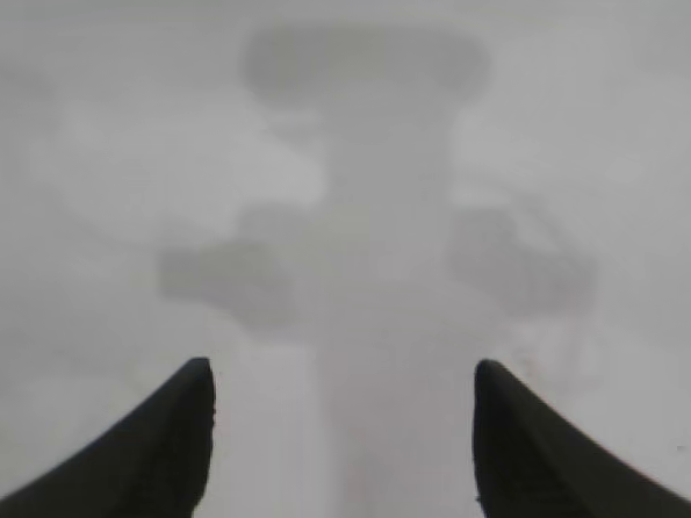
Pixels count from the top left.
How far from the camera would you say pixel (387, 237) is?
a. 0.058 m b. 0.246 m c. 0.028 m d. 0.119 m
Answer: b.
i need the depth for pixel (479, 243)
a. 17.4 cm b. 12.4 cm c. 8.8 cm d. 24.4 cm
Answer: d.
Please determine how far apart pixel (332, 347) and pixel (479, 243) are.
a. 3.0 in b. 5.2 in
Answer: a.
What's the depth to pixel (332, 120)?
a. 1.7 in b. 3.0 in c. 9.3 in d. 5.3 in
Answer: c.
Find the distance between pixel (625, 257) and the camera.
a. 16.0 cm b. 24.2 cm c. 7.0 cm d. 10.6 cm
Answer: b.
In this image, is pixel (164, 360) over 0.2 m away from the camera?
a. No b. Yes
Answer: b.
